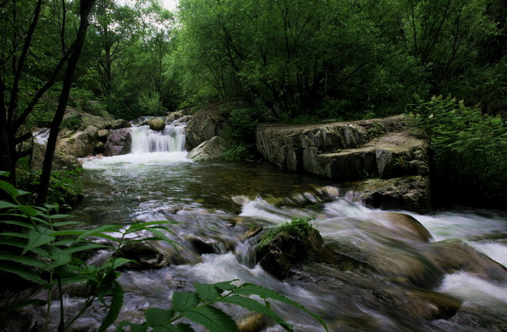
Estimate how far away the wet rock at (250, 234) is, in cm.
424.4
